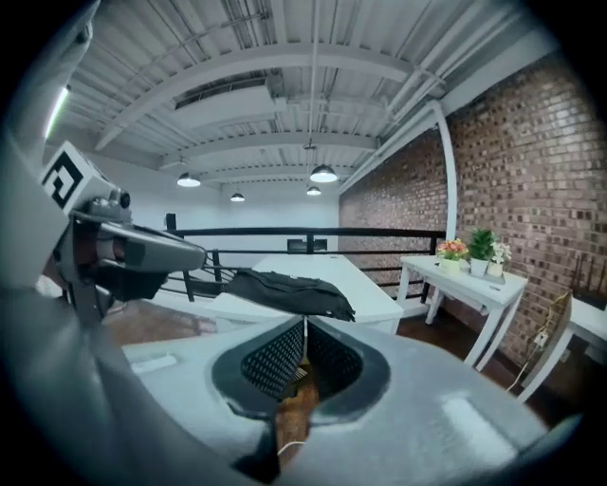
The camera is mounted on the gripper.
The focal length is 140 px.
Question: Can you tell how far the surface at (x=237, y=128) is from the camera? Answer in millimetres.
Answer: 2278 millimetres.

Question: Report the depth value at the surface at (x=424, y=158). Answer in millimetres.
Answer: 1491 millimetres.

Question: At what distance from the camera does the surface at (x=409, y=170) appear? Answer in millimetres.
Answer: 1864 millimetres.

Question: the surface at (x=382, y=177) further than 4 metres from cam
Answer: Nope.

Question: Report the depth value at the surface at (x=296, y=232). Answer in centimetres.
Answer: 124.4 centimetres.

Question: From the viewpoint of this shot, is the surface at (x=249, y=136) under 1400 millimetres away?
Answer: Nope.

